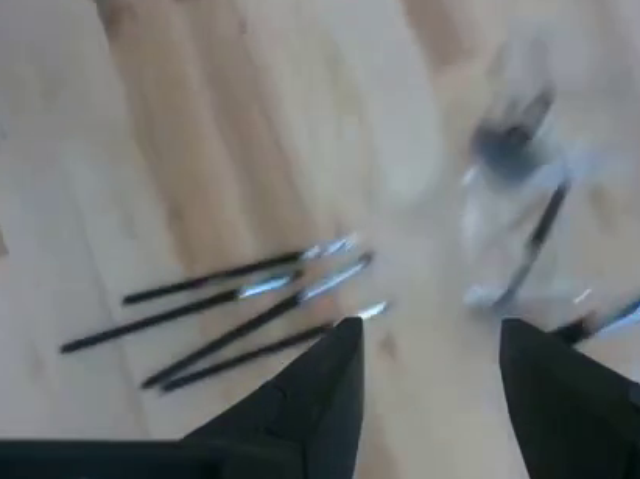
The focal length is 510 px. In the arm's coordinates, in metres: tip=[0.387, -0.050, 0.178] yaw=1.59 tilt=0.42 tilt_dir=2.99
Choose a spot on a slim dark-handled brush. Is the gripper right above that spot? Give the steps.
Slim dark-handled brush: pixel (346, 274)
Where the gripper would land: (377, 296)
Offset right in the image: about -0.018 m
Offset up in the image: about 0.012 m
Image right, in the arm's axes = (cos(yaw), sin(yaw)) = (cos(1.59), sin(1.59)) = (-0.019, 1.000)
Image up, in the arm's axes = (-sin(yaw), cos(yaw)) = (-1.000, -0.019)
Move = offset right * image right + offset up * image up = -0.018 * (-0.019, 1.000) + 0.012 * (-1.000, -0.019) = (-0.012, -0.018) m
New position = tip + move = (0.387, -0.050) + (-0.012, -0.018) = (0.375, -0.068) m
Distance to move = sqrt((-0.012)^2 + (-0.018)^2) = 0.022 m
Lined up (within 0.02 m)? 0.022 >= 0.02, so no
